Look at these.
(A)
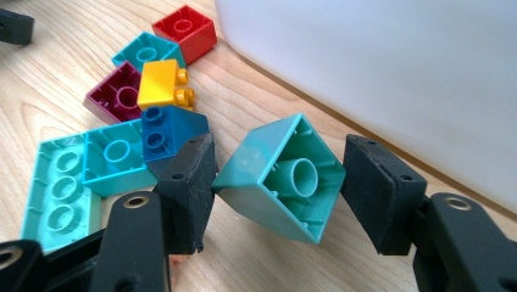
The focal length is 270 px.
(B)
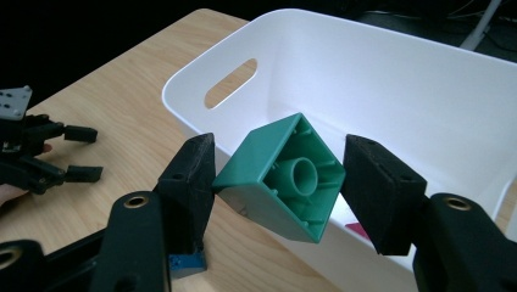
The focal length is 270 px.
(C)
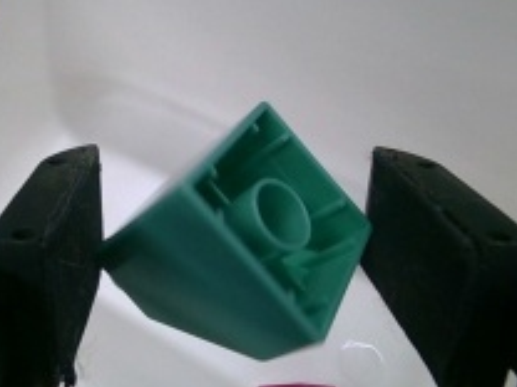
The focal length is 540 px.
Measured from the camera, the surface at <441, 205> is 8.4cm away.
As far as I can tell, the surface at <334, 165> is 27.8cm from the camera.
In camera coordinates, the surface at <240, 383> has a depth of 24.3cm.
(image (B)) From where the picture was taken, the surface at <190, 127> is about 19.0cm away.
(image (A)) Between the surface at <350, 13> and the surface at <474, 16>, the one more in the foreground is the surface at <474, 16>.
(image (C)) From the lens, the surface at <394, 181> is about 9.5cm away.
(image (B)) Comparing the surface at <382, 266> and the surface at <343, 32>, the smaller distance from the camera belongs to the surface at <382, 266>.
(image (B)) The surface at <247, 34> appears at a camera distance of 27.5cm.
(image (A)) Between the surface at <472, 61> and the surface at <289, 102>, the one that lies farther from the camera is the surface at <289, 102>.
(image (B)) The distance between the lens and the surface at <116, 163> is 37.6cm.
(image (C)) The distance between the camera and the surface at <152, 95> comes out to 29.8cm.
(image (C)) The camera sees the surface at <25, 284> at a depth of 6.9cm.
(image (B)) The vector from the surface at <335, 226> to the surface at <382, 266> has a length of 3.4cm.
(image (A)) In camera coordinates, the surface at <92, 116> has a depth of 17.5cm.
